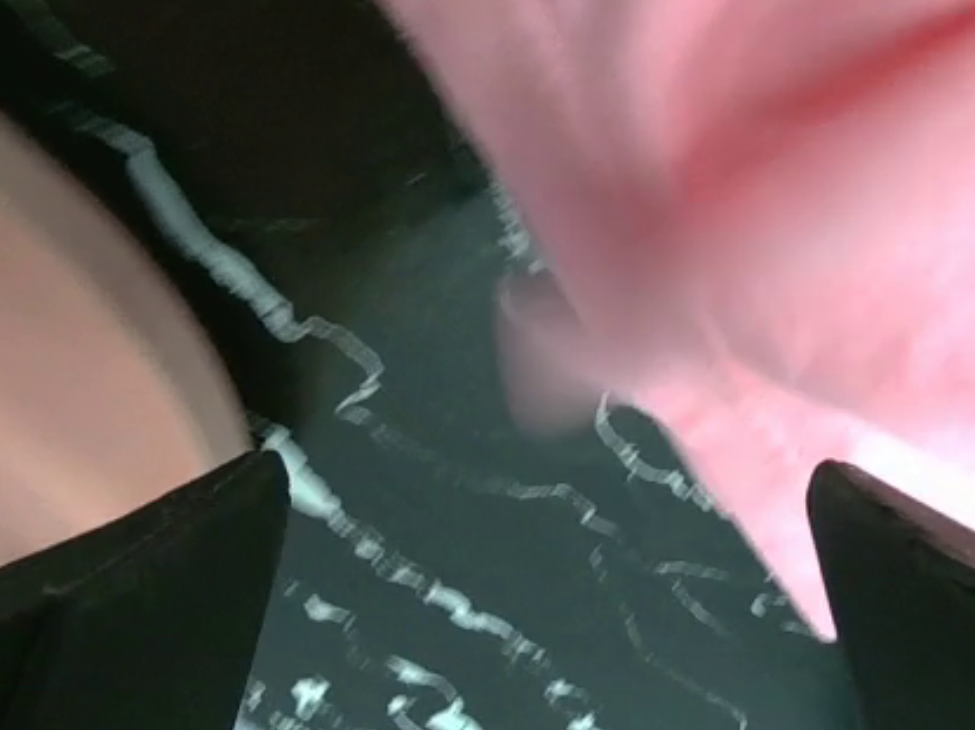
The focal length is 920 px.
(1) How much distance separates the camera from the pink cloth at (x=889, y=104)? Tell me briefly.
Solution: 5.6 in from the camera.
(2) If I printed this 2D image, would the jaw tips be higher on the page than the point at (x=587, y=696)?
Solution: Yes.
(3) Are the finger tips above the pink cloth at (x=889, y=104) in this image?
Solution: No.
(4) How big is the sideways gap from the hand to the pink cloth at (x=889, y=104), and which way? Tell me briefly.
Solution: Close to 2.1 in right.
